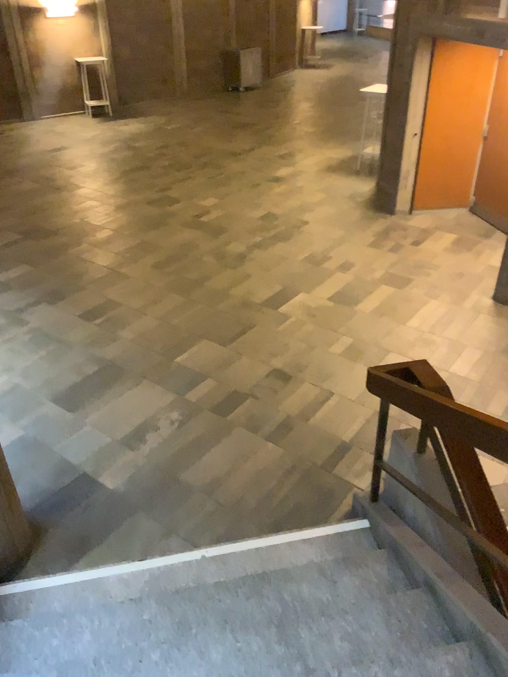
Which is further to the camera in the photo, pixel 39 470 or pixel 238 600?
pixel 39 470

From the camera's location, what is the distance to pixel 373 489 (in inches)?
119

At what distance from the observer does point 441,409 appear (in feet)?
6.88

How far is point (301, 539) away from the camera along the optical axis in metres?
2.95

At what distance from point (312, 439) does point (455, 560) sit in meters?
1.40

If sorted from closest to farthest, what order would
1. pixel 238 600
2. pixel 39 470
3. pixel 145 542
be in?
pixel 238 600
pixel 145 542
pixel 39 470

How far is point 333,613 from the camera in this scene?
7.58 ft

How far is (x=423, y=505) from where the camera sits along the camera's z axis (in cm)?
284

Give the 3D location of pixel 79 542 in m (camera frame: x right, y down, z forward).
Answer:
(-0.95, 1.15, 3.07)

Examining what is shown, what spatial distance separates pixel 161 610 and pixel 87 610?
1.12 feet

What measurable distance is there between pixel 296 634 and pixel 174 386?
2.36m

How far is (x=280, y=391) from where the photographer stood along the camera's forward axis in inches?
167

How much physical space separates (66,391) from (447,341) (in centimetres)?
313

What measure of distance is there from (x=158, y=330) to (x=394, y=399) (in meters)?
2.92

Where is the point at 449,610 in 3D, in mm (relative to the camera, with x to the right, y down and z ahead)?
(784, 1115, 2238)

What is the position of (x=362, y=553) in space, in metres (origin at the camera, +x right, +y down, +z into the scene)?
(0.54, 1.09, 2.76)

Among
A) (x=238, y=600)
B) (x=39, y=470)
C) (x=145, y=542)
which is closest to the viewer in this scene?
(x=238, y=600)

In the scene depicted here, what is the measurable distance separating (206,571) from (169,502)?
63cm

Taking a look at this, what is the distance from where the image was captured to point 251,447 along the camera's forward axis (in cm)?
375

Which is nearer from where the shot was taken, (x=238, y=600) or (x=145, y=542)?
(x=238, y=600)

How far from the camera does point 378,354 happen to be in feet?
15.1

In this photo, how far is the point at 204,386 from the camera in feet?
14.1
